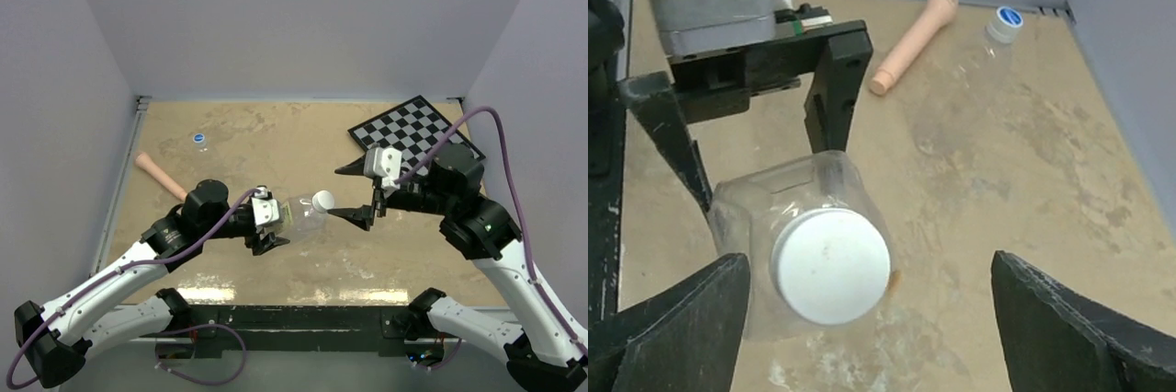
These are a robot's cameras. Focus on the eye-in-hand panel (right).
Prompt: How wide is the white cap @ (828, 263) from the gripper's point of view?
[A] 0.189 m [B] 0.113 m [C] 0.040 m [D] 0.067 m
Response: [C] 0.040 m

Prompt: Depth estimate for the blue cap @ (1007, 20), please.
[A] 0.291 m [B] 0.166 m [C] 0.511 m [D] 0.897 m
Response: [C] 0.511 m

